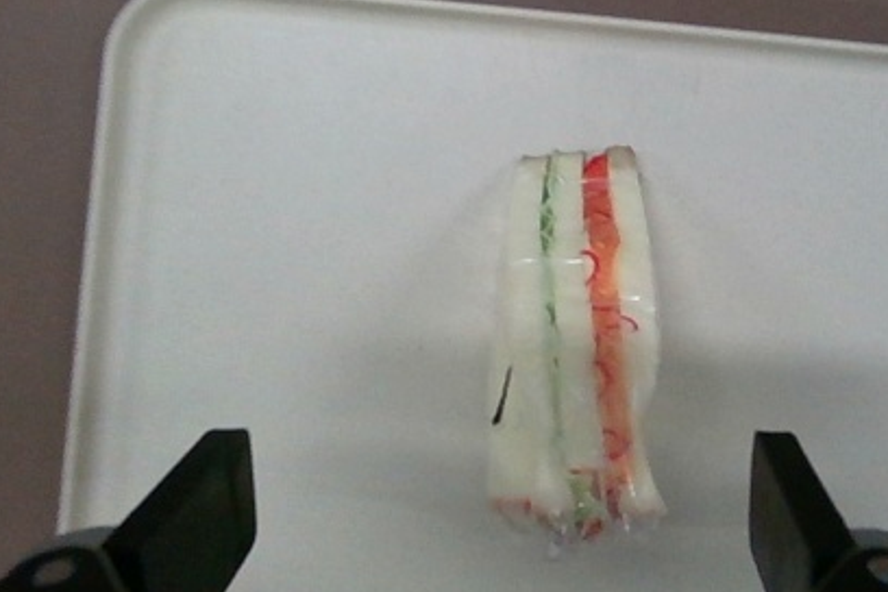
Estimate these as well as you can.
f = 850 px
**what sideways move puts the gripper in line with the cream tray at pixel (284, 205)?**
left by 10.2 cm

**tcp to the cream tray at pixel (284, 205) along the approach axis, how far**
17.9 cm

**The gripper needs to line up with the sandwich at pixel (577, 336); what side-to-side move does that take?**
right by 1.5 cm

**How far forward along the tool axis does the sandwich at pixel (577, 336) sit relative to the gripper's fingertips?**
10.2 cm

